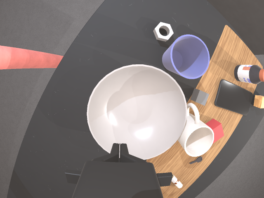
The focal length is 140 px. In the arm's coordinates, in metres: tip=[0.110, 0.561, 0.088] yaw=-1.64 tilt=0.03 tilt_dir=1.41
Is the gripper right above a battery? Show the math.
Battery: at (176, 182)
Spot straight below the gripper: (123, 110)
Error right in the picture: about 0.172 m
Error up in the picture: about -0.224 m
Picture right, in the arm's axes = (cos(yaw), sin(yaw)) = (cos(-1.64), sin(-1.64)) = (-0.069, -0.998)
Picture up, in the arm's axes = (-sin(yaw), cos(yaw)) = (0.998, -0.069)
Move = error right * picture right + error up * picture up = 0.172 * (-0.069, -0.998) + (-0.224) * (0.998, -0.069) = (-0.235, -0.156) m
Target = tip + move = (0.110, 0.561) + (-0.235, -0.156) = (-0.125, 0.405) m
Distance to move = sqrt((-0.235)^2 + (-0.156)^2) = 0.282 m
Lined up (within 0.02 m)? 0.282 >= 0.02, so no
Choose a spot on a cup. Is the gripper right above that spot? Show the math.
Cup: at (187, 57)
Spot straight below the gripper: (123, 110)
Error right in the picture: about 0.141 m
Error up in the picture: about 0.130 m
Picture right, in the arm's axes = (cos(yaw), sin(yaw)) = (cos(-1.64), sin(-1.64)) = (-0.069, -0.998)
Picture up, in the arm's axes = (-sin(yaw), cos(yaw)) = (0.998, -0.069)
Move = error right * picture right + error up * picture up = 0.141 * (-0.069, -0.998) + 0.130 * (0.998, -0.069) = (0.120, -0.150) m
Target = tip + move = (0.110, 0.561) + (0.120, -0.150) = (0.230, 0.411) m
Distance to move = sqrt(0.120^2 + (-0.150)^2) = 0.192 m
Lined up (within 0.02 m)? 0.192 >= 0.02, so no
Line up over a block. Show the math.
Block: at (215, 129)
Spot straight below the gripper: (123, 110)
Error right in the picture: about 0.237 m
Error up in the picture: about -0.037 m
Picture right, in the arm's axes = (cos(yaw), sin(yaw)) = (cos(-1.64), sin(-1.64)) = (-0.069, -0.998)
Picture up, in the arm's axes = (-sin(yaw), cos(yaw)) = (0.998, -0.069)
Move = error right * picture right + error up * picture up = 0.237 * (-0.069, -0.998) + (-0.037) * (0.998, -0.069) = (-0.053, -0.234) m
Target = tip + move = (0.110, 0.561) + (-0.053, -0.234) = (0.057, 0.327) m
Distance to move = sqrt((-0.053)^2 + (-0.234)^2) = 0.240 m
Already lined up (within 0.02 m)? 0.240 >= 0.02, so no
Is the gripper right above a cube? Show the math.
Cube: at (199, 96)
Spot straight below the gripper: (123, 110)
Error right in the picture: about 0.178 m
Error up in the picture: about 0.042 m
Picture right, in the arm's axes = (cos(yaw), sin(yaw)) = (cos(-1.64), sin(-1.64)) = (-0.069, -0.998)
Picture up, in the arm's axes = (-sin(yaw), cos(yaw)) = (0.998, -0.069)
Move = error right * picture right + error up * picture up = 0.178 * (-0.069, -0.998) + 0.042 * (0.998, -0.069) = (0.030, -0.181) m
Target = tip + move = (0.110, 0.561) + (0.030, -0.181) = (0.140, 0.380) m
Distance to move = sqrt(0.030^2 + (-0.181)^2) = 0.183 m
Lined up (within 0.02 m)? 0.183 >= 0.02, so no
